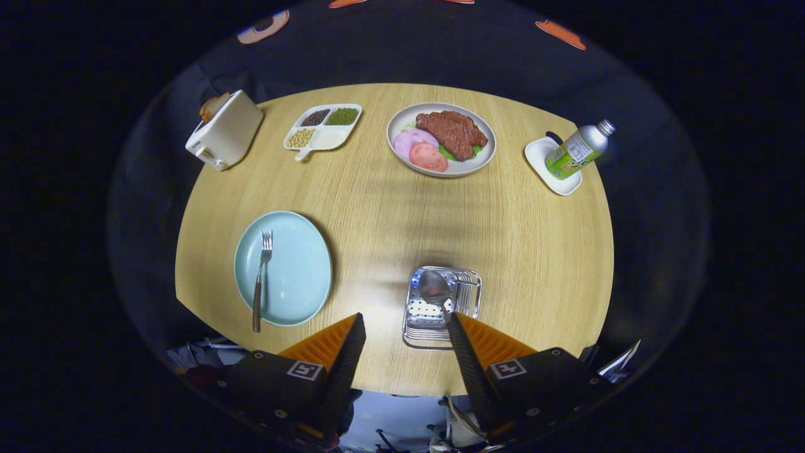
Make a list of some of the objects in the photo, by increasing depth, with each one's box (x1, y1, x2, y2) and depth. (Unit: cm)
- metal wire basket: [402, 266, 482, 350], 25.9 cm
- light blue plate: [234, 211, 332, 326], 28.5 cm
- fork with brown handle: [253, 230, 272, 332], 29.8 cm
- cooked meat steak: [416, 111, 488, 161], 32.1 cm
- pink sliced food: [409, 142, 448, 172], 32.8 cm
- pink sliced food: [394, 129, 439, 161], 33.3 cm
- white divided dish: [525, 137, 582, 196], 33.9 cm
- white divided dish: [284, 103, 362, 161], 34.2 cm
- round white plate: [387, 103, 496, 178], 34.9 cm

